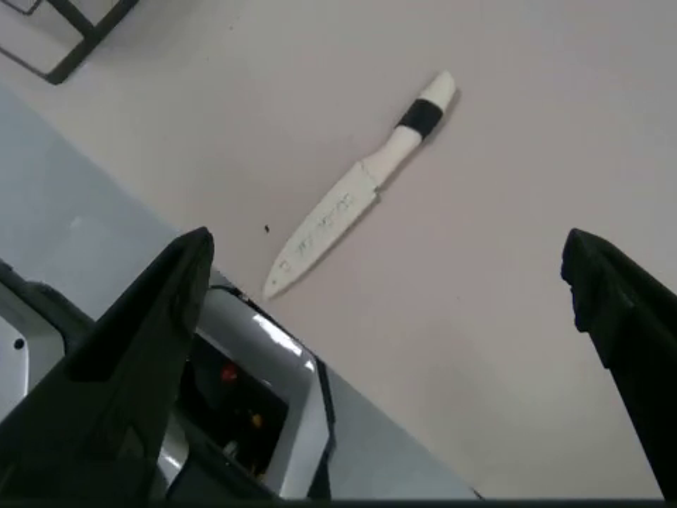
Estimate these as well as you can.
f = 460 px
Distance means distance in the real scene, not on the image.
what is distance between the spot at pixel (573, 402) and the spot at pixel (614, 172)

roughly 6.0 inches

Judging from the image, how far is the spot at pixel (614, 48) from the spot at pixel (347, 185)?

Approximately 8.4 inches.

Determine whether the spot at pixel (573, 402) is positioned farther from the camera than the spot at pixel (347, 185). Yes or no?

no

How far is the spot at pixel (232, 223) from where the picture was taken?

About 12.9 inches.

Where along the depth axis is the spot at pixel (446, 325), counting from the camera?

Close to 11.5 inches.

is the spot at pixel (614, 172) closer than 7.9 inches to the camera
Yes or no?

no

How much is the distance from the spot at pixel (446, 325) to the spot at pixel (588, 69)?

Approximately 8.1 inches.

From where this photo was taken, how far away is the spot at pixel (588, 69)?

I'd estimate 12.4 inches.

